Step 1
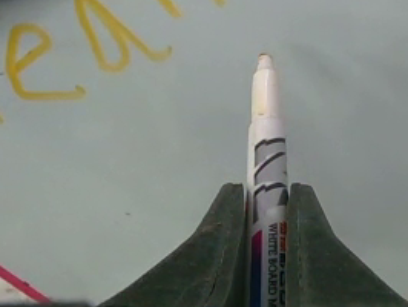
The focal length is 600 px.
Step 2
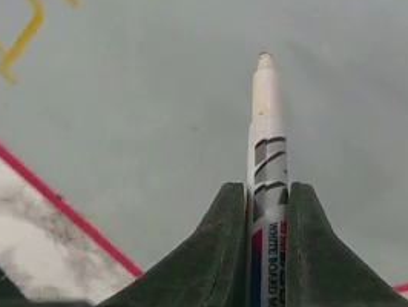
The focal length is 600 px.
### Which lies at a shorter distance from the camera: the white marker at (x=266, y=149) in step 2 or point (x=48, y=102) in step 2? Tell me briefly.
The white marker at (x=266, y=149) in step 2 is the nearer one.

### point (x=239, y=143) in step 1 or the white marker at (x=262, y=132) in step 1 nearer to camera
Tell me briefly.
The white marker at (x=262, y=132) in step 1, I think.

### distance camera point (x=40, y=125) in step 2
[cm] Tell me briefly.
I'd say 24.8 cm.

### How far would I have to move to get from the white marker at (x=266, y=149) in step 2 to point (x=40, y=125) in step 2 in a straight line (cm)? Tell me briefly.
Best guess: 12.7 cm.

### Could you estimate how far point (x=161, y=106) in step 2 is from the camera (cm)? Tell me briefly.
Looks like 23.3 cm.

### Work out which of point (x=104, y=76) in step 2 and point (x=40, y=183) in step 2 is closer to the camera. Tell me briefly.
I'd say point (x=104, y=76) in step 2.

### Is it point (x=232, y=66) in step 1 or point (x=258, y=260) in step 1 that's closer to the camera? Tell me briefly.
Point (x=258, y=260) in step 1 is closer to the camera.

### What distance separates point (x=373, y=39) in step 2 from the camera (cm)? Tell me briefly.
19.9 cm from the camera.

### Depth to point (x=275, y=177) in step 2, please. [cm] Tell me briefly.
About 14.3 cm from the camera.

